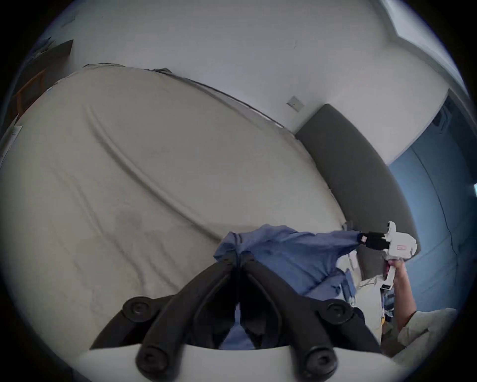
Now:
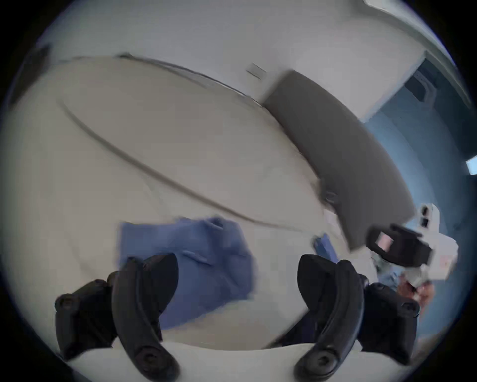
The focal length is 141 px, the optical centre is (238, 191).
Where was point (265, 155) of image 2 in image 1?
[310, 207]
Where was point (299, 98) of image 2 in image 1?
[333, 134]
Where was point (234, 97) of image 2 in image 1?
[273, 131]
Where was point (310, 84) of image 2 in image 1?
[344, 120]
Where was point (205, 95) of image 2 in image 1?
[253, 135]
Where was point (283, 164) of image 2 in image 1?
[321, 212]
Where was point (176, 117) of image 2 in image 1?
[241, 175]
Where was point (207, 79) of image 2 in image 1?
[245, 107]
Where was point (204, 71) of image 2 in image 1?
[243, 98]
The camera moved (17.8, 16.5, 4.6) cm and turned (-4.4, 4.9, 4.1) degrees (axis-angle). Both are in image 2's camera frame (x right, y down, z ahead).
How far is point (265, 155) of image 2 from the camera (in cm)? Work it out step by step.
Match in image 1: (310, 207)
Lens distortion: too large to triangulate
Depth by eye ≈ 61.9 cm
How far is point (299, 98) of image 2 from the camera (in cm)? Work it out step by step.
Match in image 1: (333, 134)
Lens distortion: too large to triangulate
Depth by eye ≈ 97.4 cm
